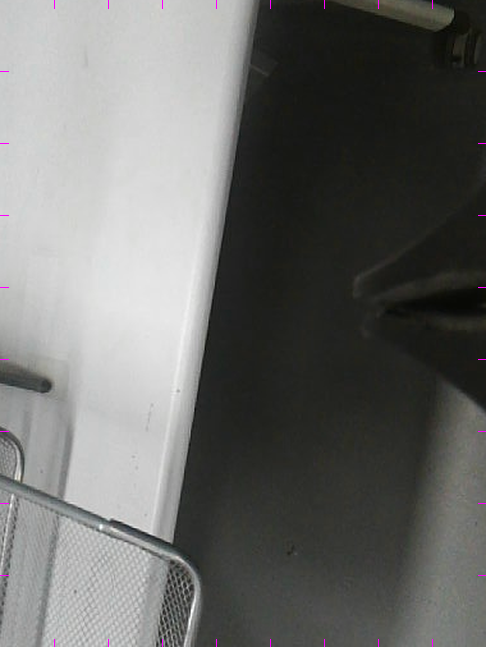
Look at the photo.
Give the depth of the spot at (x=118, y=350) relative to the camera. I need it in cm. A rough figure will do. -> The camera is 45 cm from the spot at (x=118, y=350).
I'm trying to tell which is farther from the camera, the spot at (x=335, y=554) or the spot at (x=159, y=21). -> The spot at (x=335, y=554) sits farther back.
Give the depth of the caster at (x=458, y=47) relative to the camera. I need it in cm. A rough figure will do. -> The camera is 102 cm from the caster at (x=458, y=47).
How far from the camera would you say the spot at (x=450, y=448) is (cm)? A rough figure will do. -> Its depth is about 107 cm.
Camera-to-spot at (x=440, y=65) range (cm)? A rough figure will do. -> About 104 cm.
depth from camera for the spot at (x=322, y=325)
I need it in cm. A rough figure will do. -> I'd say 116 cm.
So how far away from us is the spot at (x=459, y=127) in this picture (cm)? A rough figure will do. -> Looks like 104 cm.
